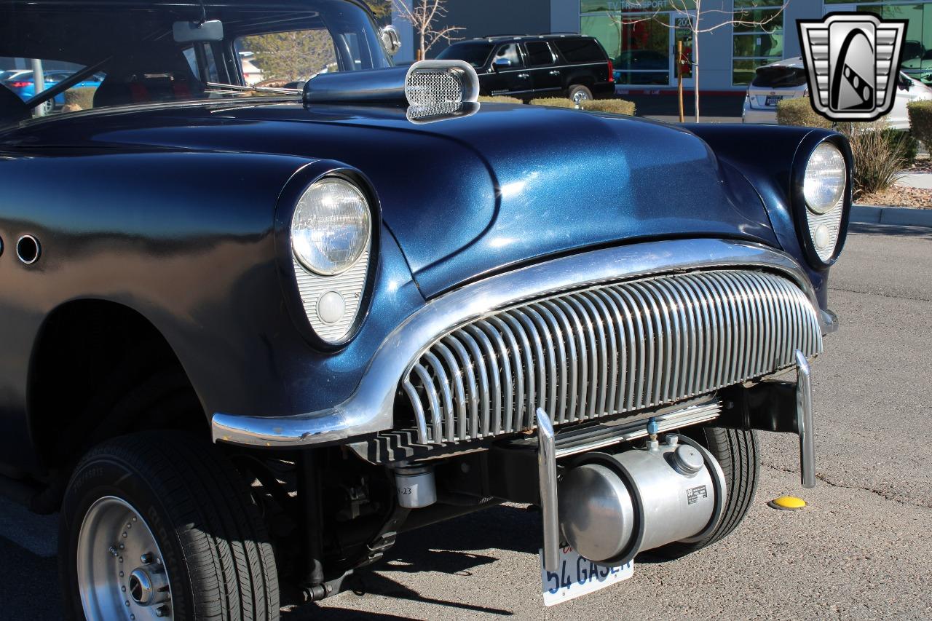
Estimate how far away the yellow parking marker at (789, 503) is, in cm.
396.5
